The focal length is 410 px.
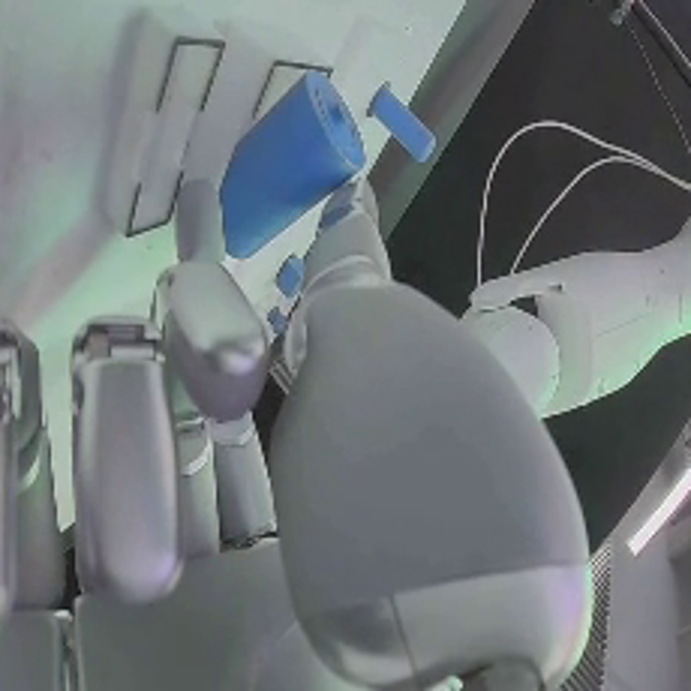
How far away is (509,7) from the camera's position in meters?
0.41

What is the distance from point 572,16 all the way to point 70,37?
0.76 meters

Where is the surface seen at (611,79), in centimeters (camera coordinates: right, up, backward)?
(45.6, 33.7, -54.3)

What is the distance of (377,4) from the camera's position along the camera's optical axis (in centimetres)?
16.7

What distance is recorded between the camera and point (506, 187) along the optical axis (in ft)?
2.15

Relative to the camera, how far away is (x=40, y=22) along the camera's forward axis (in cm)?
5.7

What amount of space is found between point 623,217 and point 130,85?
31.59 inches

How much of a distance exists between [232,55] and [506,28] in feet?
1.71

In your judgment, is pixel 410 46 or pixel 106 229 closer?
pixel 106 229

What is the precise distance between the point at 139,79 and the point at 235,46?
2.8 centimetres

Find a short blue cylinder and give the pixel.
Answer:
[295,160]

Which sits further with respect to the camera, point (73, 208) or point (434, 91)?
point (434, 91)

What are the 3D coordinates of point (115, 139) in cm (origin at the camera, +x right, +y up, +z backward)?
(-6.5, 4.7, -9.6)

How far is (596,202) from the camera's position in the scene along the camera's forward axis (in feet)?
2.04

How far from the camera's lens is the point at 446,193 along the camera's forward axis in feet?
2.33

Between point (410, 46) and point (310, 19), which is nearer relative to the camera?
point (310, 19)

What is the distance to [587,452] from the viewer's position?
100.4 centimetres

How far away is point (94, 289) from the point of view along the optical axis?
13.2 cm
